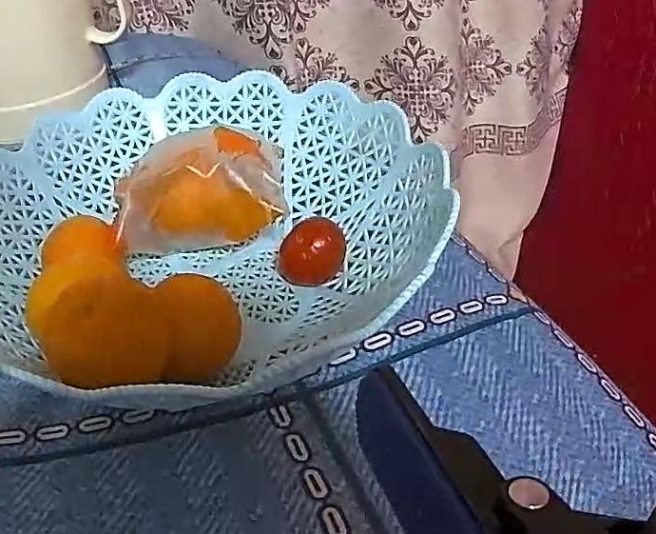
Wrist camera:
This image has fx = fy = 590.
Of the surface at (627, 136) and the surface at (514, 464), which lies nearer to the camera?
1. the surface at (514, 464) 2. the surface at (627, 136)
1
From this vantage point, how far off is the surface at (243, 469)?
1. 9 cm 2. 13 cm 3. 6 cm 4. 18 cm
4
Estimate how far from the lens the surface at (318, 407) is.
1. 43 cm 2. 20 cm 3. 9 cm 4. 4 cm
2
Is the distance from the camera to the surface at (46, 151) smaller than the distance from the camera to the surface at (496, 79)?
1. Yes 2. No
1
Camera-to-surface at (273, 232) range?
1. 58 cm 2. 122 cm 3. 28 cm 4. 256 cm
3
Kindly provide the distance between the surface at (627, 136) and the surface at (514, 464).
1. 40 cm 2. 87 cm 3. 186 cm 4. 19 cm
2
